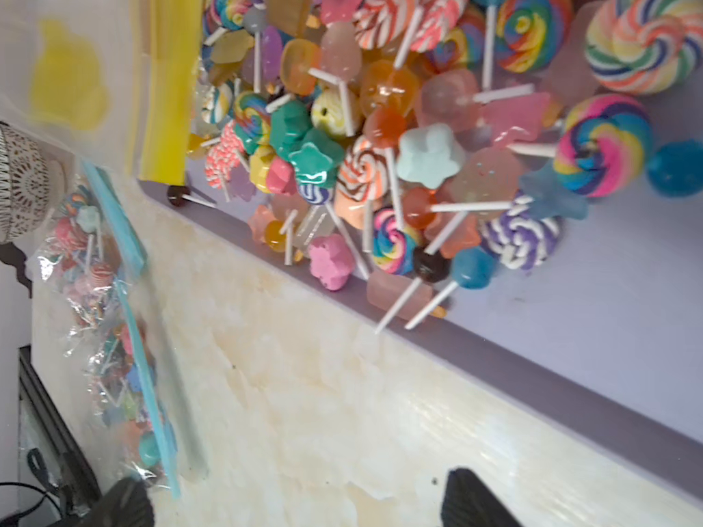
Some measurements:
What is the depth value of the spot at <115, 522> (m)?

around 0.078 m

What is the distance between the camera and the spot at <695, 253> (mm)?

around 141 mm

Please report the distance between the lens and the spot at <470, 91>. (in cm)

around 16.5 cm

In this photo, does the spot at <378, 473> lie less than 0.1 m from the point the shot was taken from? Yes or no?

no

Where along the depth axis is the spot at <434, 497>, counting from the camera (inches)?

around 8.0 in

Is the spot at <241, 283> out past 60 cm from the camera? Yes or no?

no

